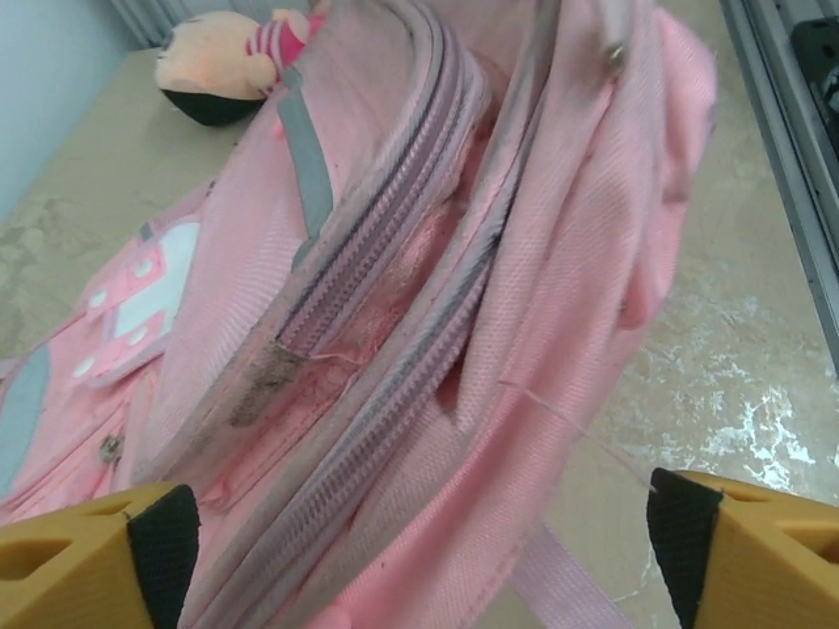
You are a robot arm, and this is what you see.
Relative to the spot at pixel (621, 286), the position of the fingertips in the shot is lower.
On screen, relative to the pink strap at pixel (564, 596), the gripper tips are higher.
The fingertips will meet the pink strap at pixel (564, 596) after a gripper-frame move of 69 mm right, 153 mm down and 87 mm forward.
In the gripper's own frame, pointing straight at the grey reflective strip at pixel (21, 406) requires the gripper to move down.
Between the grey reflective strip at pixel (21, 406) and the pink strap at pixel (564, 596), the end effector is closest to the pink strap.
